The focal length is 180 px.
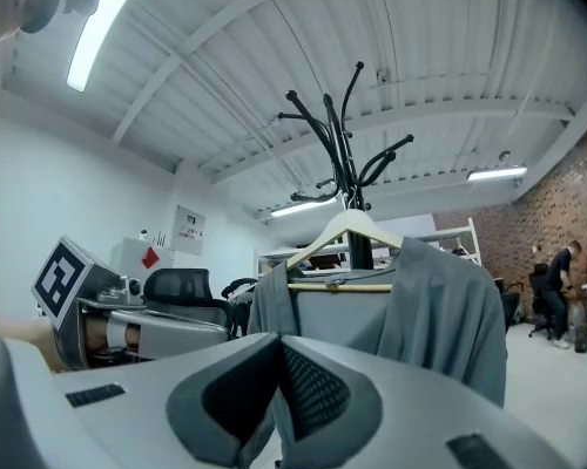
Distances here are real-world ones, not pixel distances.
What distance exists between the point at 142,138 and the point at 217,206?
1.40m

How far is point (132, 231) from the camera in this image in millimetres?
1504

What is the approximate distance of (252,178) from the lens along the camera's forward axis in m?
2.71

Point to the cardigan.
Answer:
(438,312)

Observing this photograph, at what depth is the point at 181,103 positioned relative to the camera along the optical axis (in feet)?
4.44

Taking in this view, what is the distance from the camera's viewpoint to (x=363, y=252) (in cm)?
34.8

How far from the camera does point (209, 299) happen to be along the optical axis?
25.96 inches

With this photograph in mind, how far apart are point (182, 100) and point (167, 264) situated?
1.63 m

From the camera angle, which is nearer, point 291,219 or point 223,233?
point 223,233

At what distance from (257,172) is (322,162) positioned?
3.152 ft

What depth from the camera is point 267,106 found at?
1.56 metres

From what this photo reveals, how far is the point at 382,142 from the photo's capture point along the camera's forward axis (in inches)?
79.30

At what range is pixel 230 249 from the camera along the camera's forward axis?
269.8 centimetres

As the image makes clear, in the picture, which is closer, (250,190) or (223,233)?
(223,233)

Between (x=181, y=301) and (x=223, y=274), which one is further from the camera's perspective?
(x=223, y=274)

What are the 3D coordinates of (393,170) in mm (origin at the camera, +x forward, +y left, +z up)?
(2535, -1573, 1009)

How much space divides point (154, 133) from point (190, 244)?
1.46 meters

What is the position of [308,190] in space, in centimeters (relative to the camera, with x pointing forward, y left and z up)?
(311.5, -26.6, 78.5)
